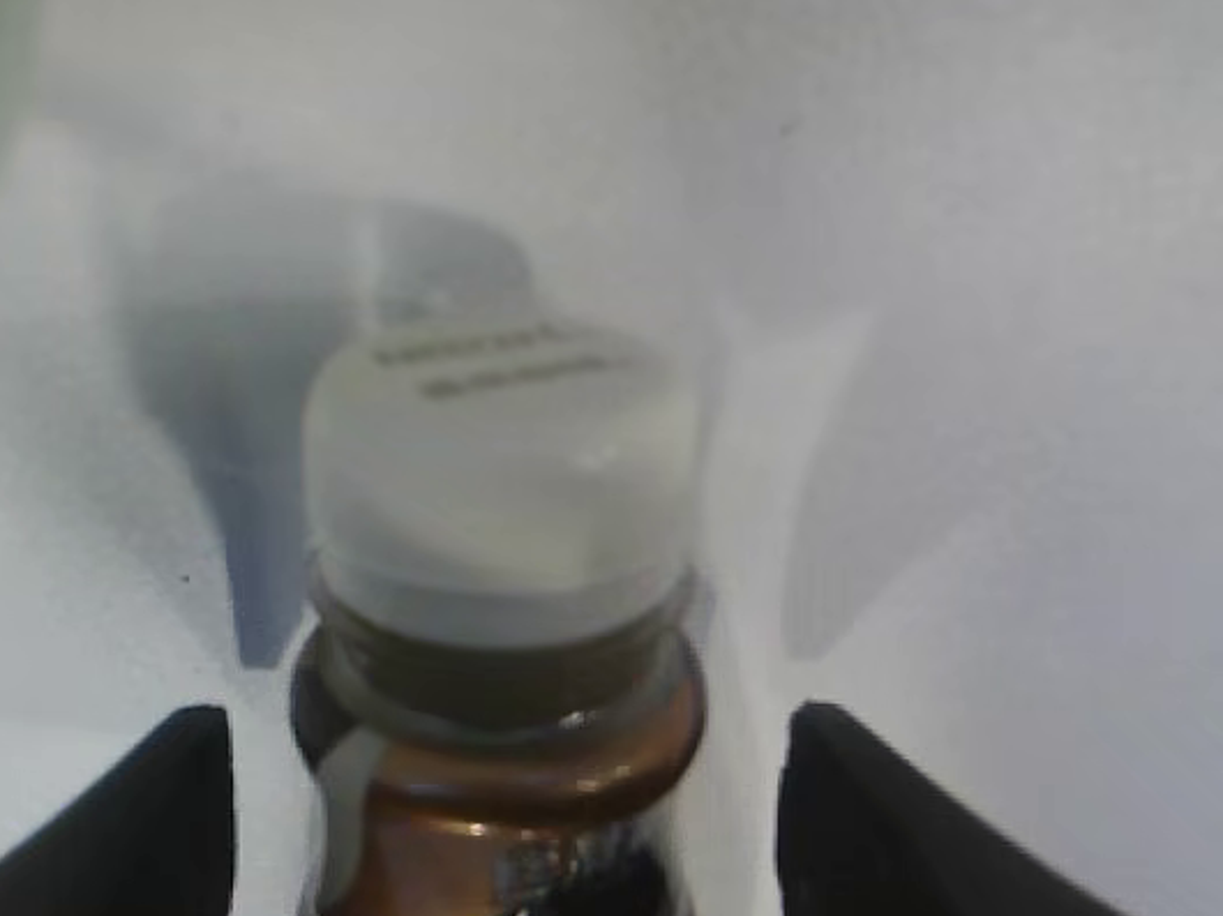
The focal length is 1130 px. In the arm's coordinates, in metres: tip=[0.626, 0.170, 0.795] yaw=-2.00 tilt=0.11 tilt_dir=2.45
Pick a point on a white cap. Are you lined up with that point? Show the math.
White cap: at (501, 467)
Going straight down, the gripper lands at: (507, 788)
Gap right in the image ≈ -0.001 m
Gap up in the image ≈ 0.046 m
Image right, in the arm's axes = (cos(yaw), sin(yaw)) = (cos(-2.00), sin(-2.00)) = (-0.416, -0.909)
Image up, in the arm's axes = (-sin(yaw), cos(yaw)) = (0.909, -0.416)
Move = gap right × image right + gap up × image up = -0.001 × (-0.416, -0.909) + 0.046 × (0.909, -0.416) = (0.042, -0.018) m
Goal = tip + move = (0.626, 0.170) + (0.042, -0.018) = (0.668, 0.152) m
Distance to move = √(0.042² + (-0.018)²) = 0.046 m
Lined up (within 0.02 m)? 0.046 ≥ 0.02, so no
